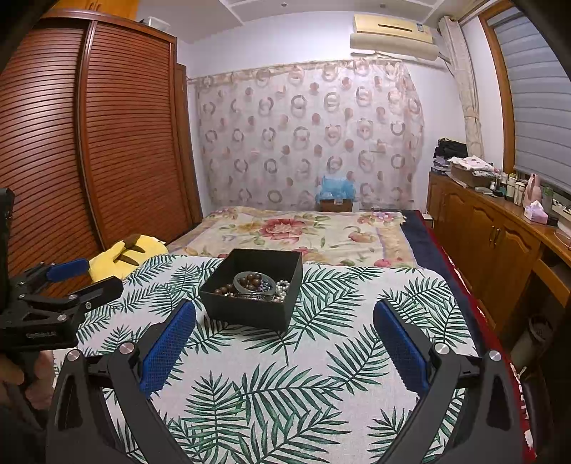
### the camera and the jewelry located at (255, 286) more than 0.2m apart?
Yes.

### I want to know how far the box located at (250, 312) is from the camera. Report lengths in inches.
11.1in.

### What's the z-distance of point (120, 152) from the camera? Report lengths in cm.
78.8cm.

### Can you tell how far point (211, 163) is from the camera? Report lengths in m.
2.205m.

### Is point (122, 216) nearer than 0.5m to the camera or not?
No.

